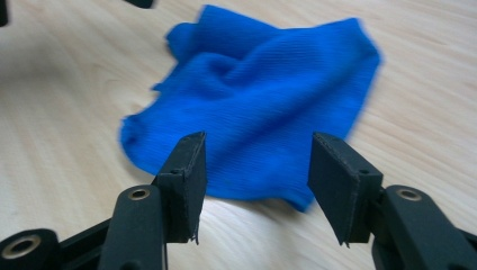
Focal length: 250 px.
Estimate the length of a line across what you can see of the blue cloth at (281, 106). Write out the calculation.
Actual size: about 14.8 cm
Opposite edges: (176, 66), (347, 132)
Size in the image = sqrt((347 - 176)^2 + (132 - 66)^2) = 183 px
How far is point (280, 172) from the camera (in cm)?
15.2
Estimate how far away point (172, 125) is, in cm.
17.0
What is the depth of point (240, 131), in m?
0.160
